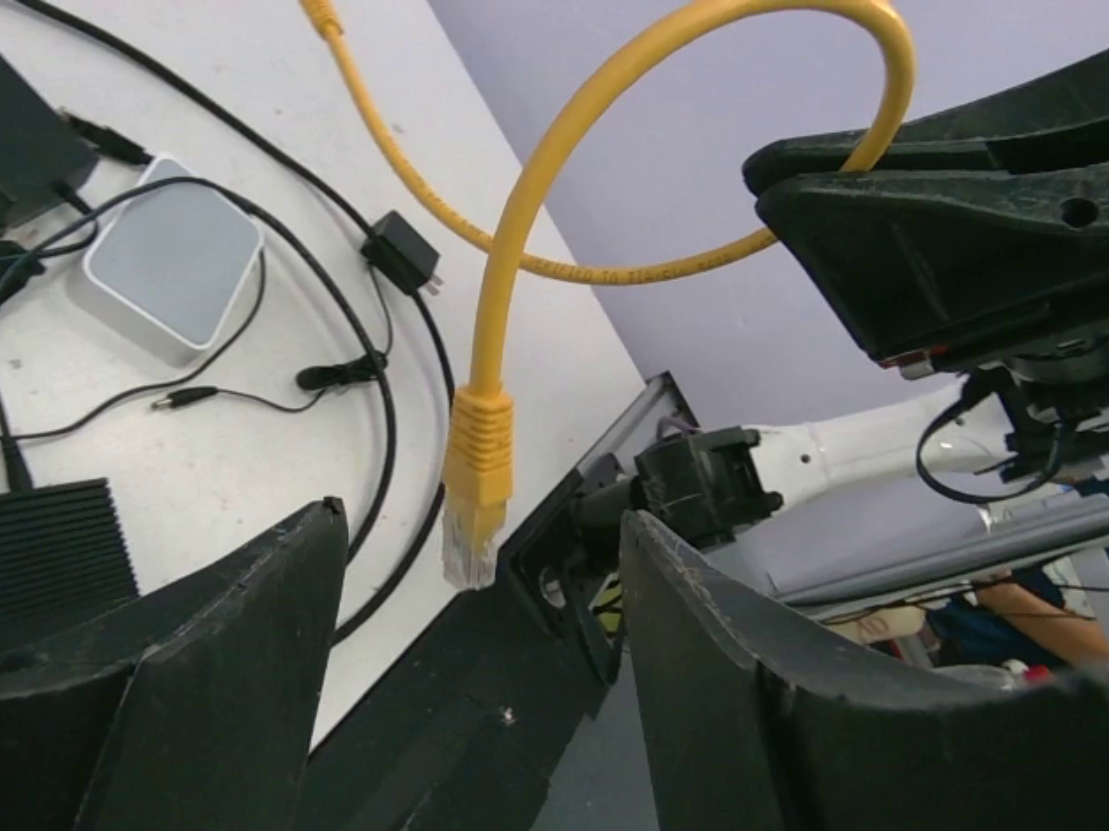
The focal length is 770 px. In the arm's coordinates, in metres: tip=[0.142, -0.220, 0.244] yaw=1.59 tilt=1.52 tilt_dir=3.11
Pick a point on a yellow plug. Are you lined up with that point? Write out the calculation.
Yellow plug: pixel (480, 434)
Where the gripper would land if lowered vertically: (462, 527)
Error right in the picture ≈ -0.012 m (measured parallel to the ground, though from here the point appears right of the landing spot)
Error up in the picture ≈ 0.009 m
Picture right, in the arm's axes = (cos(yaw), sin(yaw)) = (cos(1.59), sin(1.59)) = (-0.019, 1.000)
Picture up, in the arm's axes = (-sin(yaw), cos(yaw)) = (-1.000, -0.019)
Move = error right × picture right + error up × picture up = -0.012 × (-0.019, 1.000) + 0.009 × (-1.000, -0.019) = (-0.009, -0.012) m
Target = tip + move = (0.142, -0.220) + (-0.009, -0.012) = (0.133, -0.232) m
Distance to move = √((-0.009)² + (-0.012)²) = 0.015 m
Lined up (within 0.02 m)? 0.015 < 0.02, so yes
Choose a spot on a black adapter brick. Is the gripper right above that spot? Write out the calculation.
Black adapter brick: pixel (22, 570)
Where the gripper would land if lowered vertically: (462, 527)
Error right in the picture ≈ -0.019 m
Error up in the picture ≈ 0.045 m (measured parallel to the ground, though from here the point appears below the landing spot)
Picture right, in the arm's axes = (cos(yaw), sin(yaw)) = (cos(1.59), sin(1.59)) = (-0.019, 1.000)
Picture up, in the arm's axes = (-sin(yaw), cos(yaw)) = (-1.000, -0.019)
Move = error right × picture right + error up × picture up = -0.019 × (-0.019, 1.000) + 0.045 × (-1.000, -0.019) = (-0.045, -0.020) m
Target = tip + move = (0.142, -0.220) + (-0.045, -0.020) = (0.097, -0.240) m
Distance to move = √((-0.045)² + (-0.020)²) = 0.049 m
Lined up (within 0.02 m)? 0.049 ≥ 0.02, so no
